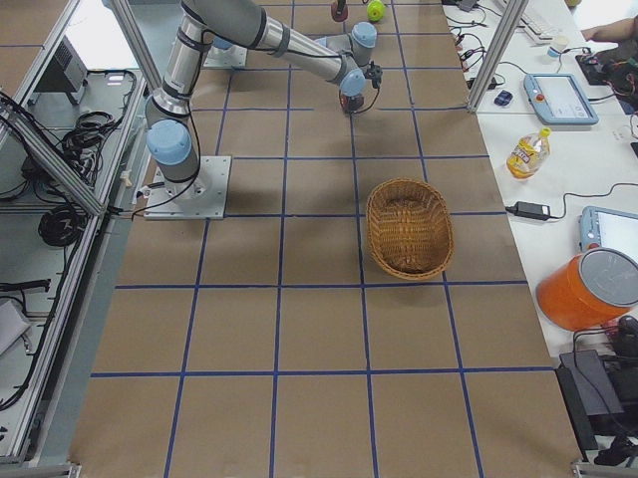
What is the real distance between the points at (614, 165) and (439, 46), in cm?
84.5
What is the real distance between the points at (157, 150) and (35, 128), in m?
0.903
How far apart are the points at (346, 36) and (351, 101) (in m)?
0.232
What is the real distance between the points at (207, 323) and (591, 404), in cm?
99.4
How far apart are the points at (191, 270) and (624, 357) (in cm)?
118.6
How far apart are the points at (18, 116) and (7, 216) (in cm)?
79.4
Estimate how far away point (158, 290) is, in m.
1.057
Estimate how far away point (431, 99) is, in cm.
144.6
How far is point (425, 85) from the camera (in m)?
1.487
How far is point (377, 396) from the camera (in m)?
0.913
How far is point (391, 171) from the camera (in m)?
1.266
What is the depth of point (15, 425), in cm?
147.0
